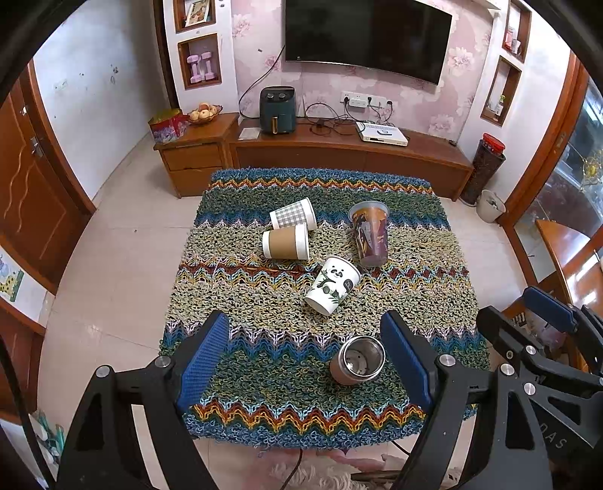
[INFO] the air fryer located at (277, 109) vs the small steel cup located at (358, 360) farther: the air fryer
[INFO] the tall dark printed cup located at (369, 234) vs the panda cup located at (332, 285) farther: the tall dark printed cup
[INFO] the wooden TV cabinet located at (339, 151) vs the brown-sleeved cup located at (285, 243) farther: the wooden TV cabinet
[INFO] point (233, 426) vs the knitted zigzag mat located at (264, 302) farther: the knitted zigzag mat located at (264, 302)
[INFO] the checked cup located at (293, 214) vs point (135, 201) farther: point (135, 201)
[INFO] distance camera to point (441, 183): 1453 mm
